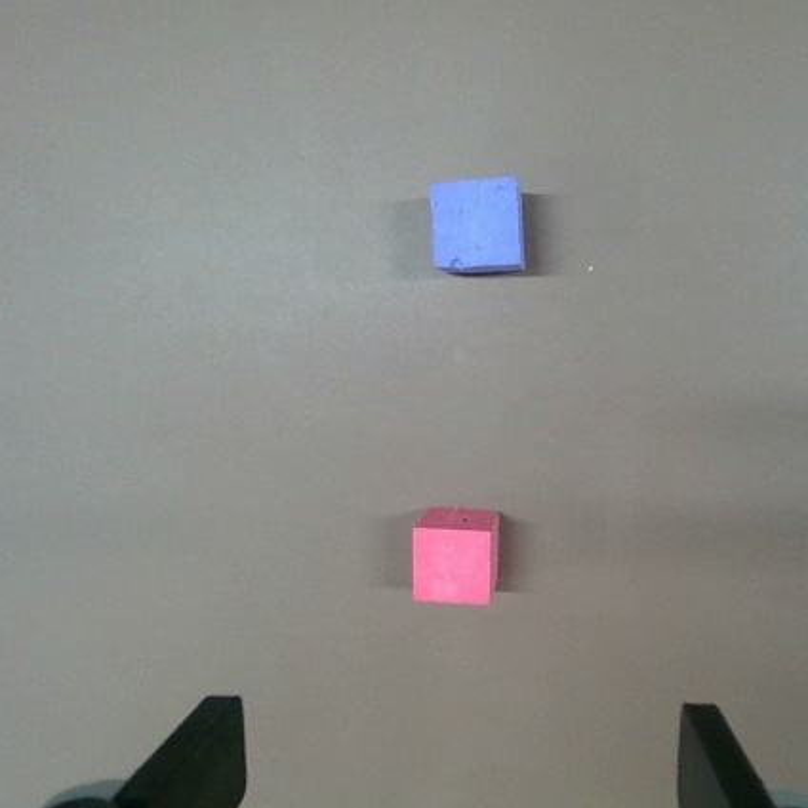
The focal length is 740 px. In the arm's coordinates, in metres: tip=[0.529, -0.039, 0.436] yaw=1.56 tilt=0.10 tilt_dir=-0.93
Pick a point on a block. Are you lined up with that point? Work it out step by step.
Block: pixel (475, 210)
Going straight down, the gripper lands at: (539, 461)
Offset right in the picture ≈ -0.040 m
Offset up in the picture ≈ 0.186 m
Picture right, in the arm's axes = (cos(yaw), sin(yaw)) = (cos(1.56), sin(1.56)) = (0.011, 1.000)
Picture up, in the arm's axes = (-sin(yaw), cos(yaw)) = (-1.000, 0.011)
Move = offset right · picture right + offset up · picture up = -0.040 · (0.011, 1.000) + 0.186 · (-1.000, 0.011) = (-0.186, -0.038) m
Goal = tip + move = (0.529, -0.039) + (-0.186, -0.038) = (0.343, -0.077) m
Distance to move = √((-0.186)² + (-0.038)²) = 0.190 m
Lined up (within 0.02 m)? 0.190 ≥ 0.02, so no
